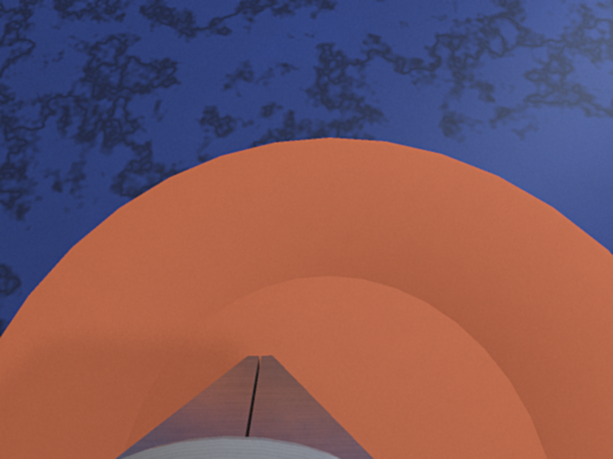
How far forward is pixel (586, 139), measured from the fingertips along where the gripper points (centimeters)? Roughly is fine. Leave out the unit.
5
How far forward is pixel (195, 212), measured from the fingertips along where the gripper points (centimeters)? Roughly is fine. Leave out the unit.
3
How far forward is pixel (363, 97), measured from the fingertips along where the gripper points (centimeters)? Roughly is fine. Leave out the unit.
7
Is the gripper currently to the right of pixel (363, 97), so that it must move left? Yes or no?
No
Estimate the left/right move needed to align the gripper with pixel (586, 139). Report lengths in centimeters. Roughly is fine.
13 right
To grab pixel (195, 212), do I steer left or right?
left
